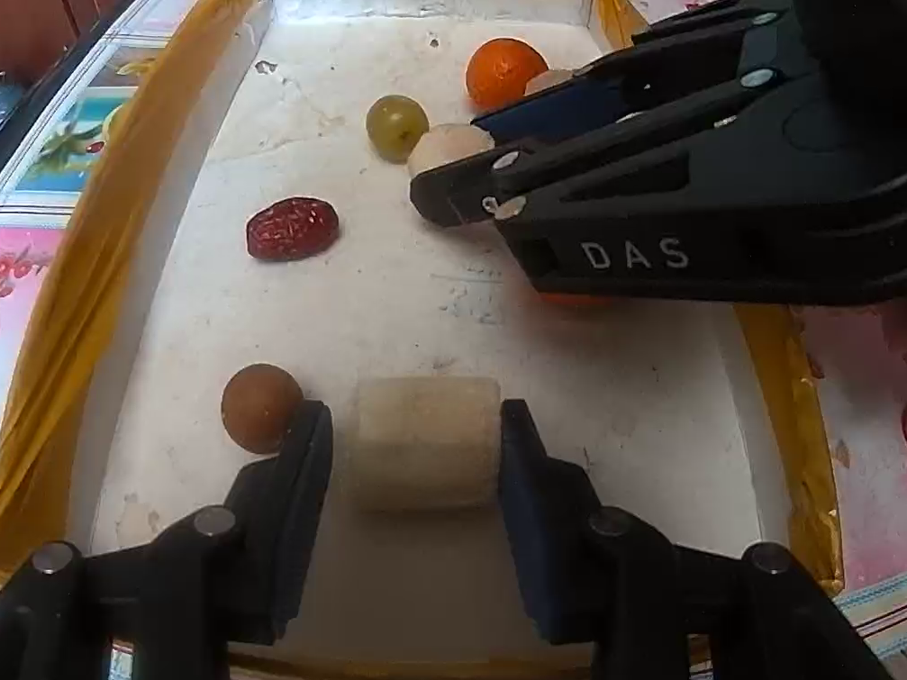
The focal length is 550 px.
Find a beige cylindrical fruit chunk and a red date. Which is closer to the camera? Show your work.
Beige cylindrical fruit chunk: at (424, 447), depth ≈ 10.6 cm
Red date: at (299, 227), depth ≈ 16.8 cm
Compare the depths: 10.6 < 16.8
Closer to the camera: beige cylindrical fruit chunk
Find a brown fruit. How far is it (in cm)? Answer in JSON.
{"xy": [259, 398], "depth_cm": 12.4}
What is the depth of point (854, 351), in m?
0.146
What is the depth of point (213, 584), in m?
0.064
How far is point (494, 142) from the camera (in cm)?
17.6
